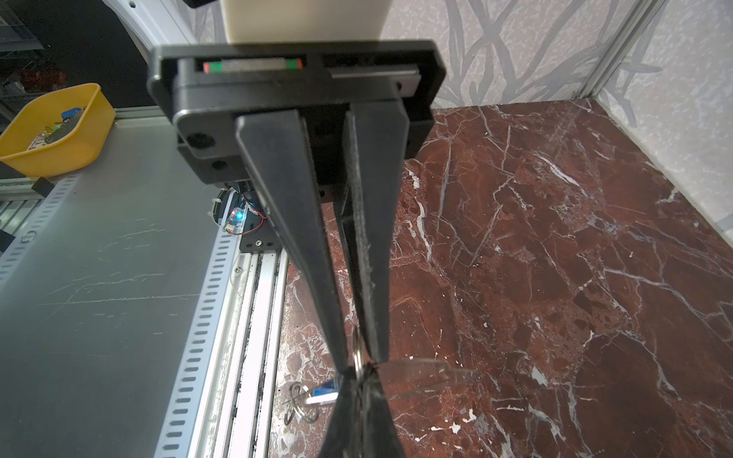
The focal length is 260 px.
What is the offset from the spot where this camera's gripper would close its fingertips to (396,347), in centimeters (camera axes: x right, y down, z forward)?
(5.5, 9.7, 25.6)

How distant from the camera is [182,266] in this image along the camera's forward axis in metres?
0.426

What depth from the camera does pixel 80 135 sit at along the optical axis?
0.526 m

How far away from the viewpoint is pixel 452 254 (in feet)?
1.376

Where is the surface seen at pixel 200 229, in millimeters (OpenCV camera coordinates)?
(-281, -2, 465)

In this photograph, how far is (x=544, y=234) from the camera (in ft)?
1.419

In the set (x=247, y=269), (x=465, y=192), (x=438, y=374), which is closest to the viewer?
(x=438, y=374)

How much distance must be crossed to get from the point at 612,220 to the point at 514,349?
0.295 meters

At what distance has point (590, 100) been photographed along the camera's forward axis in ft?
2.035

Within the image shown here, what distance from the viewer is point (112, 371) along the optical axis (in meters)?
0.348

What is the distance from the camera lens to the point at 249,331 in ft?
1.235

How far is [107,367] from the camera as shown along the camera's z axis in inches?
13.79

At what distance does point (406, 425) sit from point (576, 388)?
21.4 centimetres

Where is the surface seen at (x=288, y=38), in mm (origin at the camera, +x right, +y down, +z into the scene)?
(-22, -58, 84)

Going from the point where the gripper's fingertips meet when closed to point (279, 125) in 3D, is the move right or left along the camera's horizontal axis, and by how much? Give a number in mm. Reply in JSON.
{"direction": "left", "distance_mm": 22}

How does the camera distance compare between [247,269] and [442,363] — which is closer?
[442,363]

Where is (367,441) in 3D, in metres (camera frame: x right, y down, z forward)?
(0.002, 0.047, 0.062)

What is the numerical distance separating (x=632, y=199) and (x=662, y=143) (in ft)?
0.570

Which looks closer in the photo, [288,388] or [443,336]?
[288,388]

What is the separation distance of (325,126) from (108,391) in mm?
458

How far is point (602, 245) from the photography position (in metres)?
0.417

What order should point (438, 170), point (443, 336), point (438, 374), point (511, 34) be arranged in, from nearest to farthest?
point (438, 374), point (443, 336), point (438, 170), point (511, 34)

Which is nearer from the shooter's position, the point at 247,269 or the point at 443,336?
the point at 443,336

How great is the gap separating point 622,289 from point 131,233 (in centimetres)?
80.2

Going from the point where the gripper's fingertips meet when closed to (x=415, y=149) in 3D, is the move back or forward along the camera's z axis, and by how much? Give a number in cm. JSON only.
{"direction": "forward", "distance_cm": 3.3}

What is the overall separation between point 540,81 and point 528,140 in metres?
0.217

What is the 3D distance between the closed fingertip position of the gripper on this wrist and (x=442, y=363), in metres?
0.282
